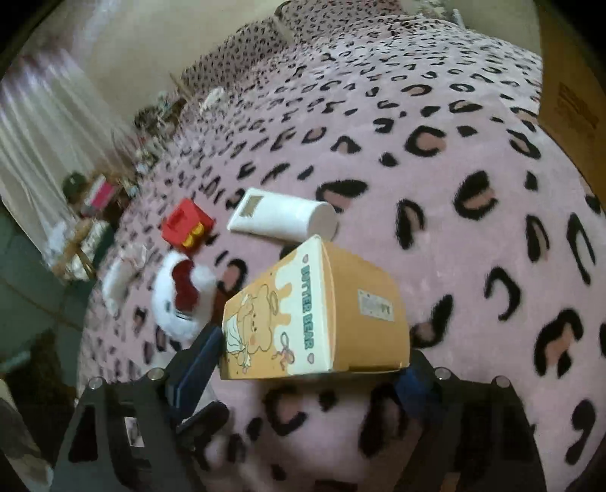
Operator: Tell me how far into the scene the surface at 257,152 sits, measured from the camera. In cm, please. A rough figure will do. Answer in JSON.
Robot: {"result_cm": 28}
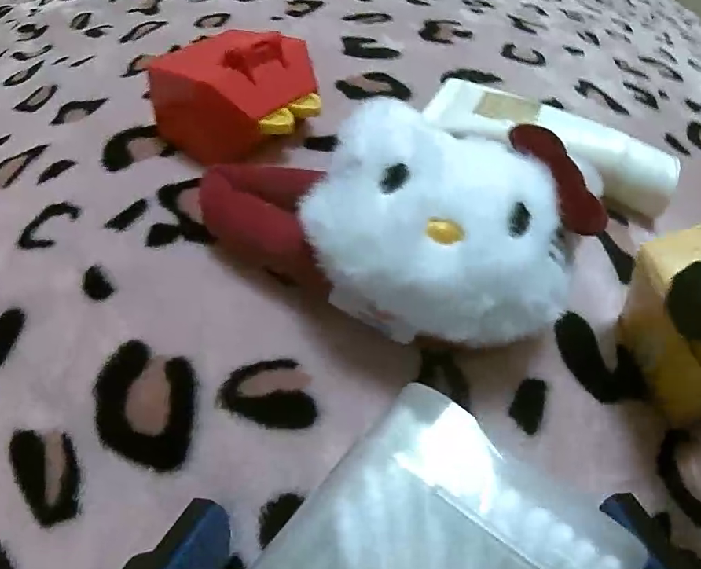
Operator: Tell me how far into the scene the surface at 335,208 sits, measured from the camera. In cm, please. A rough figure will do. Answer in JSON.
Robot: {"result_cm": 11}
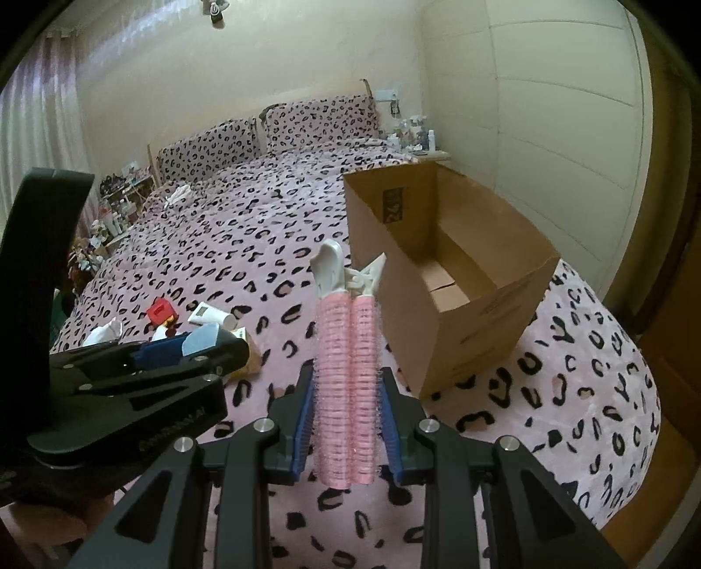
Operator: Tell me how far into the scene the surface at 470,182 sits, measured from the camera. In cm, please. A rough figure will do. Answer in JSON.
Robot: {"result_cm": 28}
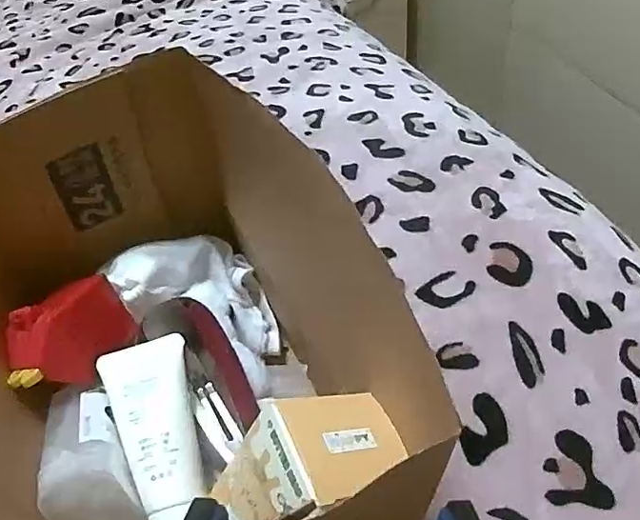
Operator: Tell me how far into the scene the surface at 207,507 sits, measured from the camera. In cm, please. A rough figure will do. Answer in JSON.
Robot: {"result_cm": 11}
